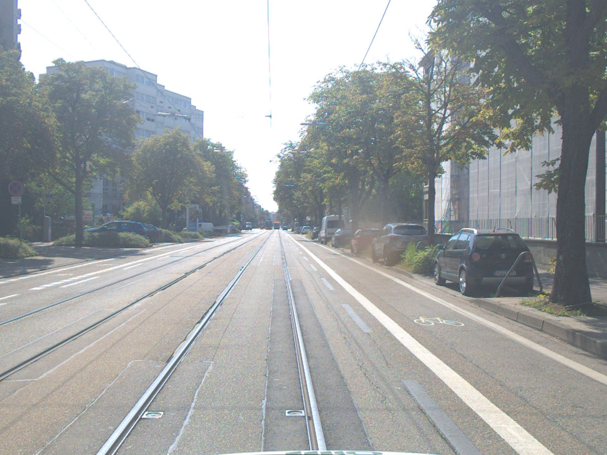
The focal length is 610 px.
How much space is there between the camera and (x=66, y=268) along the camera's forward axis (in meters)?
21.4

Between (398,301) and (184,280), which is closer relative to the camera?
(398,301)

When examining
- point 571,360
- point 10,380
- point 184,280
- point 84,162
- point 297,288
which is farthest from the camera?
point 84,162

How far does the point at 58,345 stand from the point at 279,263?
16.0 metres

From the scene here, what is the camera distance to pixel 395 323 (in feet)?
31.9

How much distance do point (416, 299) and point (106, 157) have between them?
30751 mm

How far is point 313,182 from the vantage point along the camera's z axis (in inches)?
2424

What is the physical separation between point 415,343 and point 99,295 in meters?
7.53

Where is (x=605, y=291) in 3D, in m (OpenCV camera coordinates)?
(6.80, 1.37, 13.82)

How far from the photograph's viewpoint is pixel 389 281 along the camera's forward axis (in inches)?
672

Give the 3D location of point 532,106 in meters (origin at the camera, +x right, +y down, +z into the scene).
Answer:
(4.21, -2.12, 11.28)

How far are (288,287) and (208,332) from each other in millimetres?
6151

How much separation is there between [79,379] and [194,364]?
4.12ft

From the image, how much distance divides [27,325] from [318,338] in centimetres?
441

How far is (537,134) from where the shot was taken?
1458 centimetres

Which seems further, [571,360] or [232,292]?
[232,292]

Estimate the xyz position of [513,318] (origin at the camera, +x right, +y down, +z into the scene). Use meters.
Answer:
(3.73, 1.55, 10.92)

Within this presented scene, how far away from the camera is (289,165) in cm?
7254

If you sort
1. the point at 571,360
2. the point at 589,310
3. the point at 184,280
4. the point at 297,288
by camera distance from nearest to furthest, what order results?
1. the point at 571,360
2. the point at 589,310
3. the point at 297,288
4. the point at 184,280

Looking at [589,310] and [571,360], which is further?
[589,310]

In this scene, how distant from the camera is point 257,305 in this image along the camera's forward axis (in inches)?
457

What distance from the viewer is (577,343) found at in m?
8.79

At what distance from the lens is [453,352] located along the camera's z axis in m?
7.58
